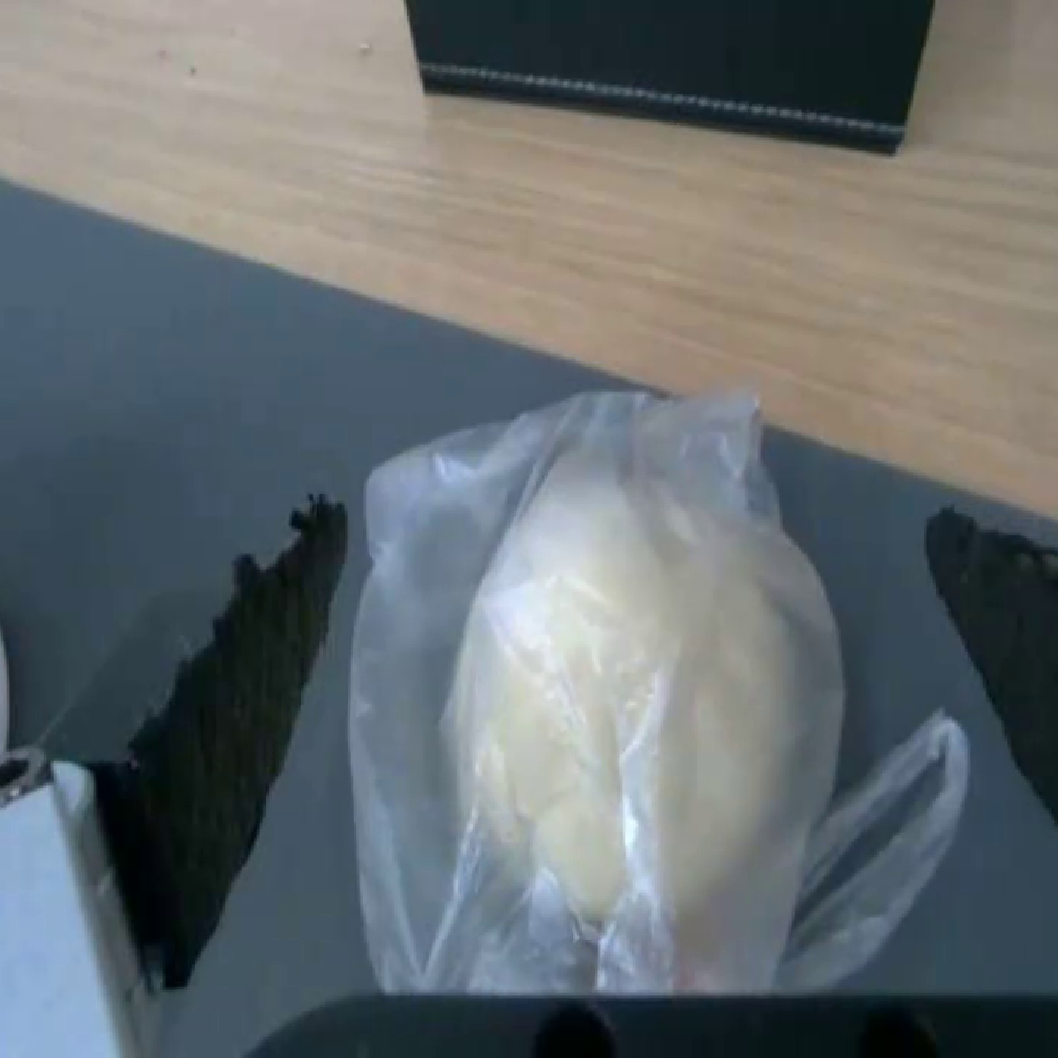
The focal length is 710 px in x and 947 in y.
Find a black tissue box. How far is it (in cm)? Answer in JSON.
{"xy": [791, 68], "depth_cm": 25.7}
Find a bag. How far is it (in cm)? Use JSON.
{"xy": [595, 710], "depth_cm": 12.7}
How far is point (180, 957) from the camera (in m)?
0.079
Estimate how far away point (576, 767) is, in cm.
12.7
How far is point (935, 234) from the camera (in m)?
0.249
